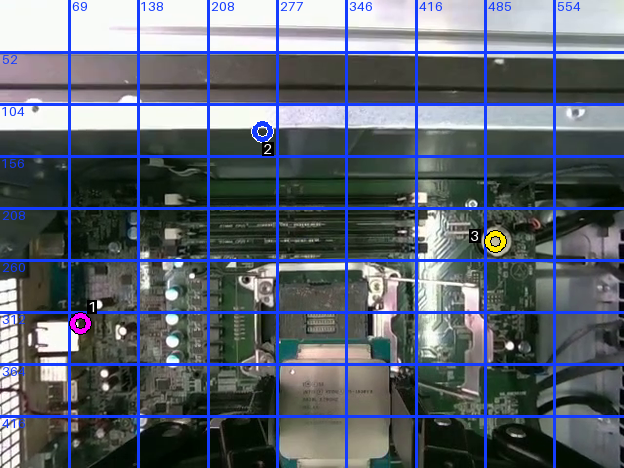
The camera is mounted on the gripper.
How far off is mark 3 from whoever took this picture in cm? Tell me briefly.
Roughly 24.8 centimeters from the viewpoint.
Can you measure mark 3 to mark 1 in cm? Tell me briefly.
About 25.5 centimeters apart.
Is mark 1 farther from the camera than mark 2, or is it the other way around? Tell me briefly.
My answer is mark 1.
